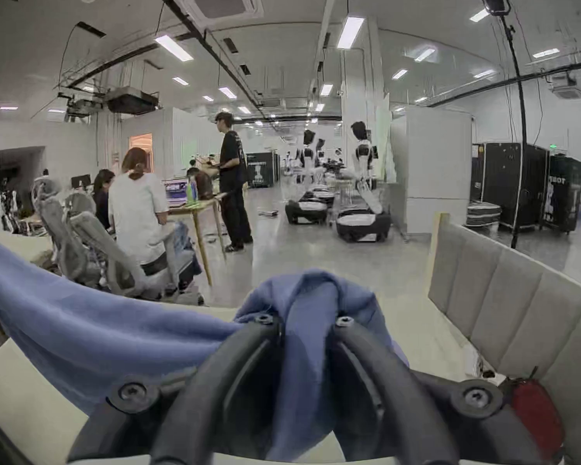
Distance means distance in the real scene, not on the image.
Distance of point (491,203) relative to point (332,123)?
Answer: 5.53 m
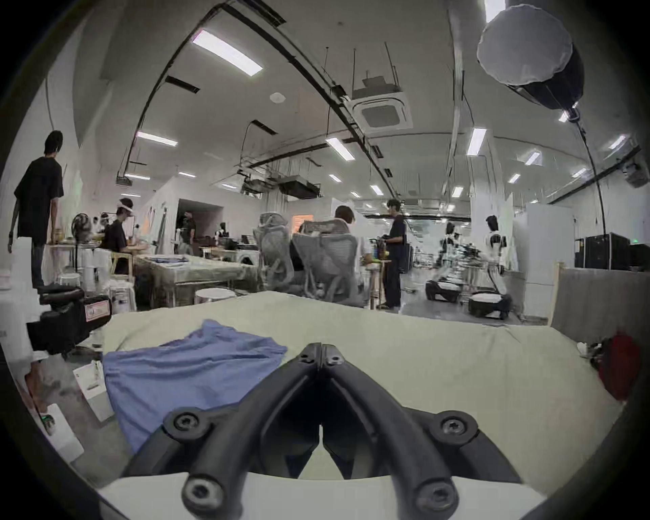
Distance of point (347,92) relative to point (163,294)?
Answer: 5.91 m
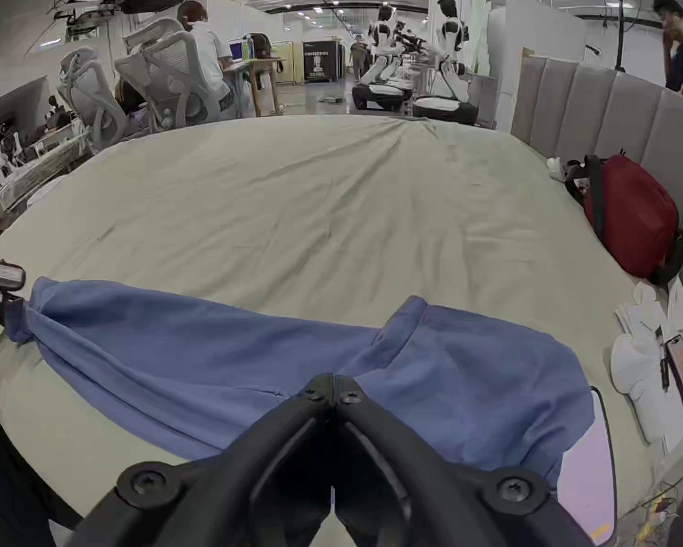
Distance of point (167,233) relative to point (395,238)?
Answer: 0.33 m
